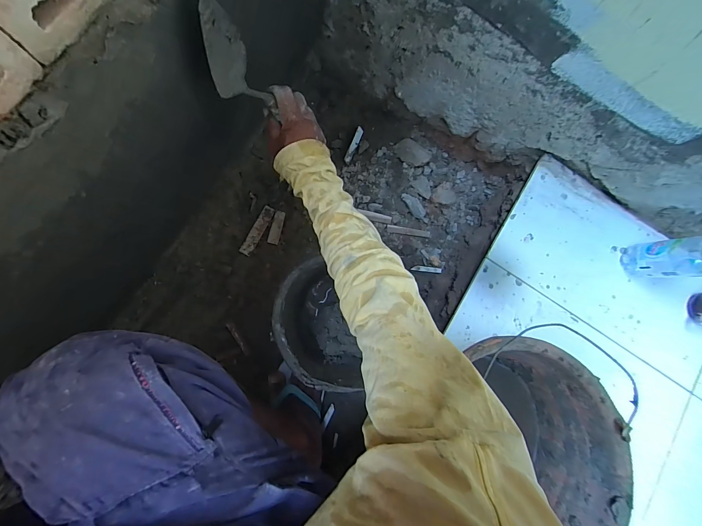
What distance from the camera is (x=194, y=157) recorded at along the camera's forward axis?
0.518 meters

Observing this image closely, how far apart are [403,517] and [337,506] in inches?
3.07

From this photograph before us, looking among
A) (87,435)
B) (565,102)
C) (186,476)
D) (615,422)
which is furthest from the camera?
(565,102)

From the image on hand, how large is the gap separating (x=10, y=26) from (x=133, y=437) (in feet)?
1.164

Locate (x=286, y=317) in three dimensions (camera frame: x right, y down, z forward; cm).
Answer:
(-12.1, 10.3, 58.7)

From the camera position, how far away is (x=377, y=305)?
33.8cm

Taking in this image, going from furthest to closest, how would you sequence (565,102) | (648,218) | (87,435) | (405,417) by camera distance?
1. (648,218)
2. (565,102)
3. (87,435)
4. (405,417)

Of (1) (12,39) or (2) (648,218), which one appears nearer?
(1) (12,39)

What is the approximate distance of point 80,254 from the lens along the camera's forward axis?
426mm

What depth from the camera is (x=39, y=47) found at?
0.262 metres

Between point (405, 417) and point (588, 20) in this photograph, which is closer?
point (405, 417)

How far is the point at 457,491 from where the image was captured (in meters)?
0.173

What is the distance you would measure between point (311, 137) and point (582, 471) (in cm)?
58.8

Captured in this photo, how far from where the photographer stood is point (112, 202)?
420 millimetres

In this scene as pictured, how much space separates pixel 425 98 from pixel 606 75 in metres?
0.294

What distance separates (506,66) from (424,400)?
52.1 cm

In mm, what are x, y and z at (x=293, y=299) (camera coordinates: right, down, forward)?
(-110, 69, 594)

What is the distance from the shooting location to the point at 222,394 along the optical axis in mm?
370

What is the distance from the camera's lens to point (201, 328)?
646mm

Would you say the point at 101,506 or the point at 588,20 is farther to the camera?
the point at 588,20

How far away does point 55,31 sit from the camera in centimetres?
26.6

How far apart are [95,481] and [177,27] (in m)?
0.459

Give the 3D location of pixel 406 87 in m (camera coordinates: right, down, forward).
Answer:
(0.113, -0.356, 0.632)
